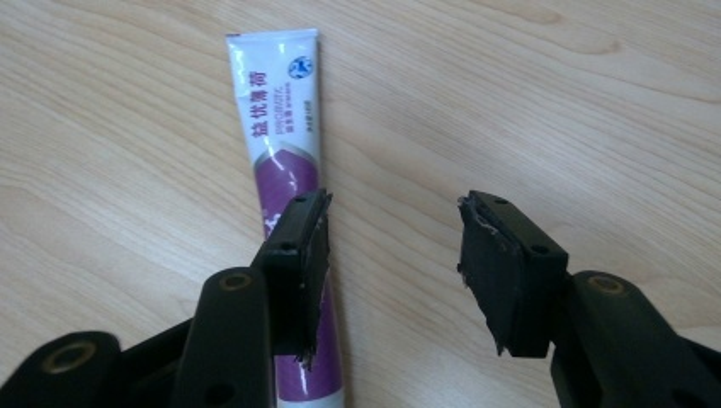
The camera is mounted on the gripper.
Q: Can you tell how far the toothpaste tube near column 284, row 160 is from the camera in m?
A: 0.170
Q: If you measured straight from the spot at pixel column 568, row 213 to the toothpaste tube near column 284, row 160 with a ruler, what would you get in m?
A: 0.143
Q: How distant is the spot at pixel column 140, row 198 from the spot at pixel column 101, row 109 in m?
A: 0.055
